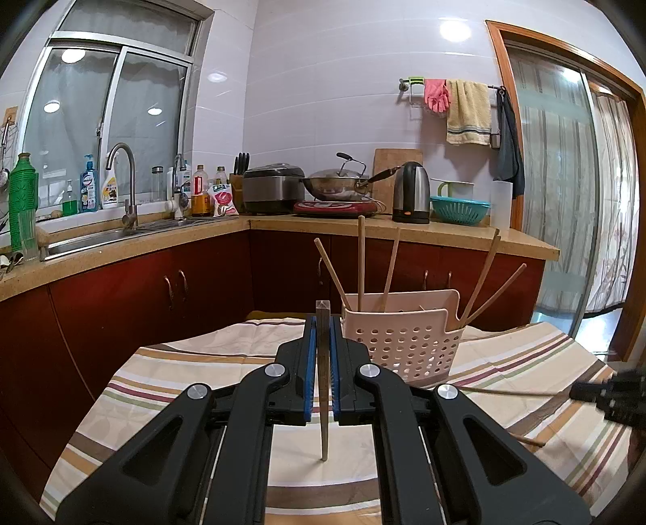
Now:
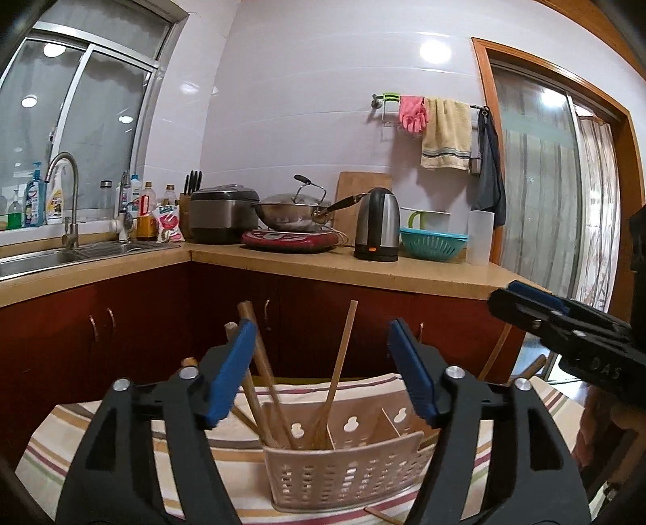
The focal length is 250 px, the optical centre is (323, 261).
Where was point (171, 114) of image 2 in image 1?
[212, 103]
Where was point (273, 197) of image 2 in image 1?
[319, 172]
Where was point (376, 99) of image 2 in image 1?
[402, 83]
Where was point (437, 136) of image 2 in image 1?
[459, 115]
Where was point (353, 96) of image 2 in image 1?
[381, 80]
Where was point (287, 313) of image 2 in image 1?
[338, 267]
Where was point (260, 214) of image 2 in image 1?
[309, 187]
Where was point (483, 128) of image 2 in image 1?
[501, 106]
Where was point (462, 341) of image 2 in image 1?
[485, 289]
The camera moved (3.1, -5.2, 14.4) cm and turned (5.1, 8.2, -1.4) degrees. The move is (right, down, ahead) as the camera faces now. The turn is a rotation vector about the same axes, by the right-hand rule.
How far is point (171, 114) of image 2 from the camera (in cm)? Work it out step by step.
Same point in image 1: (212, 103)
Lens distortion: too large to triangulate
Depth by eye ≈ 107.5 cm
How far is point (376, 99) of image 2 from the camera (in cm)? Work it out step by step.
Same point in image 1: (402, 83)
Lens distortion: too large to triangulate
Depth by eye ≈ 99.3 cm
